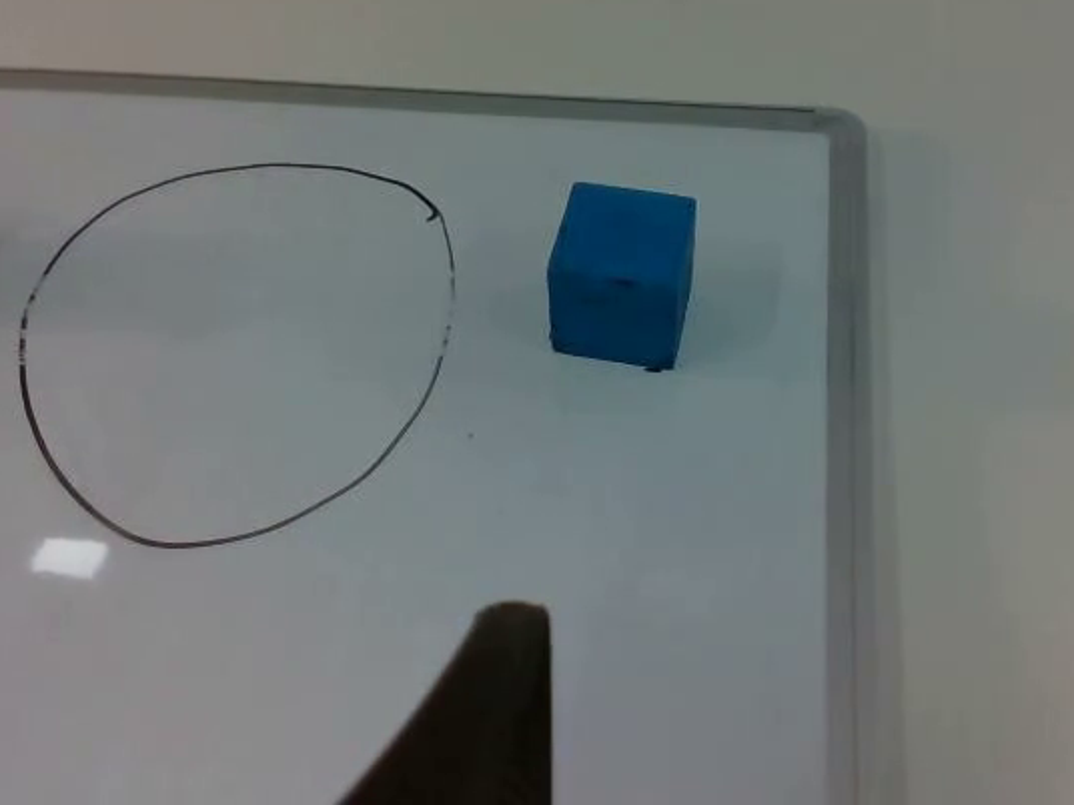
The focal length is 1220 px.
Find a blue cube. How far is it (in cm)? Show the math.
Position in the image: (622, 273)
Edge pixels: (606, 359), (634, 189)
Apparent size = sqrt((634 - 606)**2 + (359 - 189)**2) = 172 px
Real size ~ 6.7 cm
Depth = focal length * real size / apparent size = 1220 * 6.7 / 172 = 47.5 cm
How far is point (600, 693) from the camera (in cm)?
39.0
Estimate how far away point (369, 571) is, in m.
0.424
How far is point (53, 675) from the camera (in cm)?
40.1
